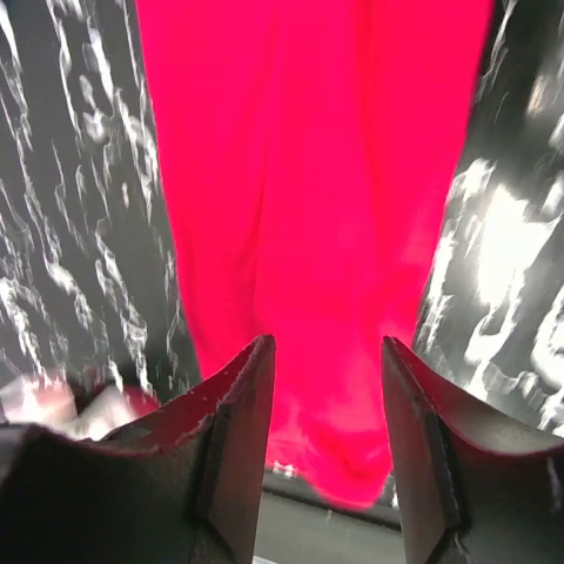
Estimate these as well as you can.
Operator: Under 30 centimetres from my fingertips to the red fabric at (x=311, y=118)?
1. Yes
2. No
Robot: 1
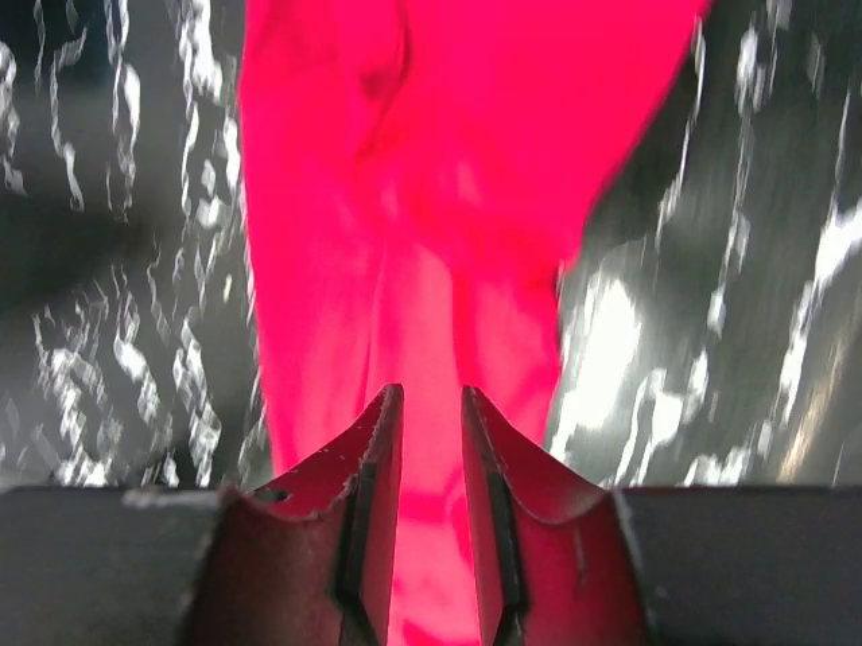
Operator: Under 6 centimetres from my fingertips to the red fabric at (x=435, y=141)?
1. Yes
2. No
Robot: 2
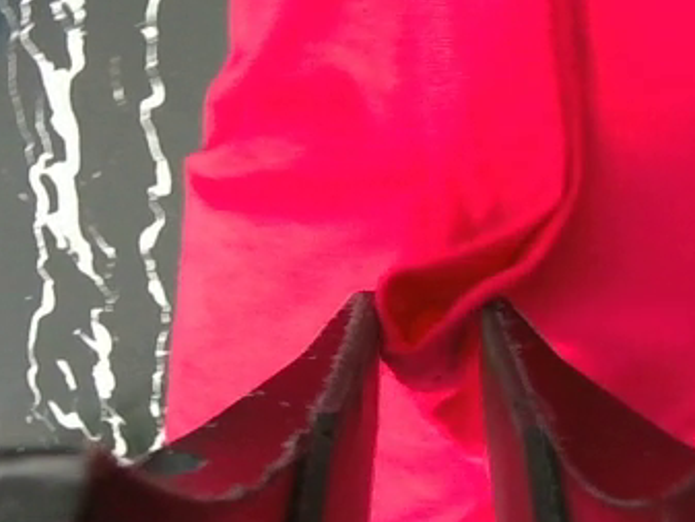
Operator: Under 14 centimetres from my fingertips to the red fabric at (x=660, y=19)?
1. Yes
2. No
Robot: 1
